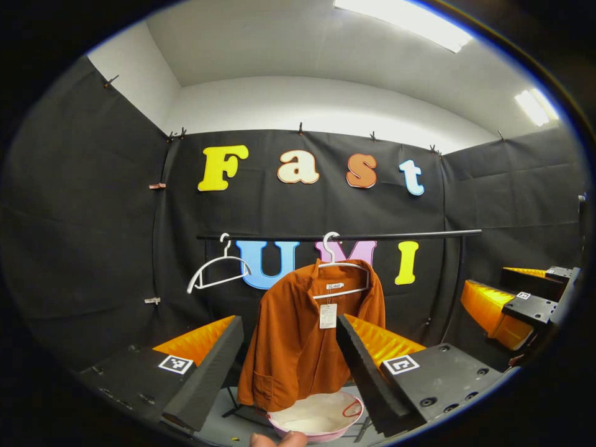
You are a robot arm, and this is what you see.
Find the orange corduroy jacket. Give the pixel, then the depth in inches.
<297, 347>, 18.6 inches
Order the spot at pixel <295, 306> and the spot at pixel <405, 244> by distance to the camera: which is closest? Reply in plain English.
The spot at pixel <295, 306>, I think.
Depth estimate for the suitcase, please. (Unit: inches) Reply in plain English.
I can't tell, because I don't see any suitcase.
